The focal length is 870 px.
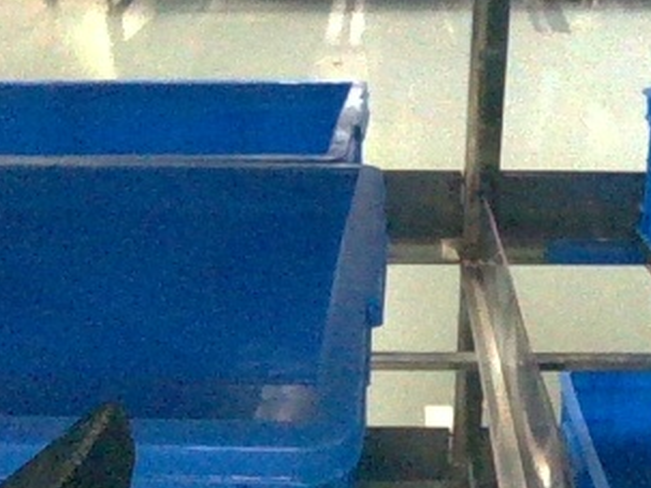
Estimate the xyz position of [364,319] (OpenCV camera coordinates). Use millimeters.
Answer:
(18, 34, 392)

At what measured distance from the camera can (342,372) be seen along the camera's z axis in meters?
0.34

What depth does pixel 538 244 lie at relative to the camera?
0.98m

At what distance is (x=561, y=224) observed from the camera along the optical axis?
0.99 m

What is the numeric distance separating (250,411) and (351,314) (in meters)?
0.23

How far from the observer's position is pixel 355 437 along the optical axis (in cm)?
30.5

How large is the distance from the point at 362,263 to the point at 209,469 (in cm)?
18.2

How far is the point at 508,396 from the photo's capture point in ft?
2.19

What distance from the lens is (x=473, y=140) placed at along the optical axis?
3.205ft

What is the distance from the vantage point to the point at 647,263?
0.94m

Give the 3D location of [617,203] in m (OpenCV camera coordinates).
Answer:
(0.342, -0.047, 0.987)

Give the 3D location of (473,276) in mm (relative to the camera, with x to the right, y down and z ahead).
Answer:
(159, 34, 916)

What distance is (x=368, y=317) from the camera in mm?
408

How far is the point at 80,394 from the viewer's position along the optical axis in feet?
2.08
